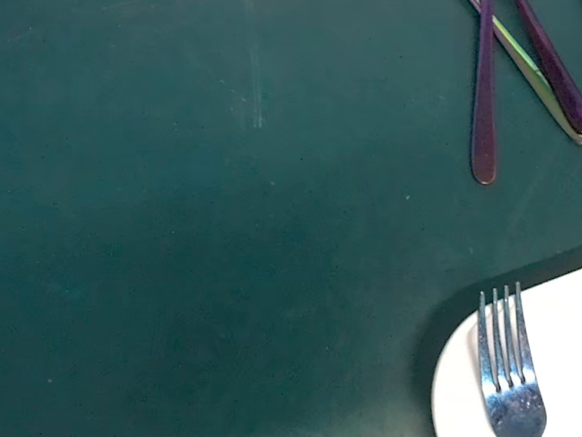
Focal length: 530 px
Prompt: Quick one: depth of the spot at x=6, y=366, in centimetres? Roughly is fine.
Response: 22 cm

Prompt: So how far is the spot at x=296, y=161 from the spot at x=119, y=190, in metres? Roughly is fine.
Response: 0.07 m

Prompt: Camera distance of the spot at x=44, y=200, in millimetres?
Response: 224 mm

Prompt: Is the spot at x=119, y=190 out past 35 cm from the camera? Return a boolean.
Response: false

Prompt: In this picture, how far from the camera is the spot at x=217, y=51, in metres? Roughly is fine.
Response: 0.23 m

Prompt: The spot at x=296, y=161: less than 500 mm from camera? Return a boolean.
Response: true

